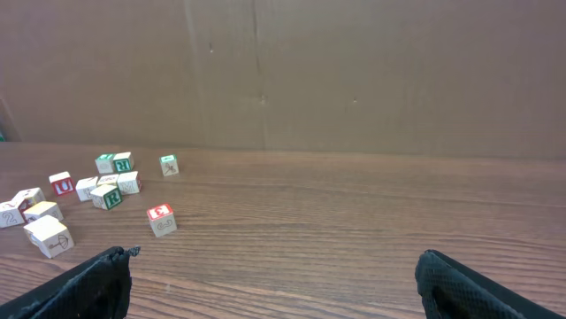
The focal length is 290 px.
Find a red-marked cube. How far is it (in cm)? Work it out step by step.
Location: (160, 219)
Opposite edges: (157, 205), (167, 234)
Apparent size = √((167 − 157)² + (234 − 205)²) = 31 px
Physical size ≈ 4.2 cm
Distance from the camera = focal length × physical size / apparent size = 290 × 4.2 / 31 = 39.3 cm
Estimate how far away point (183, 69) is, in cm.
62.2
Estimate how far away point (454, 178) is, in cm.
50.0
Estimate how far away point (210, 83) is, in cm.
62.2
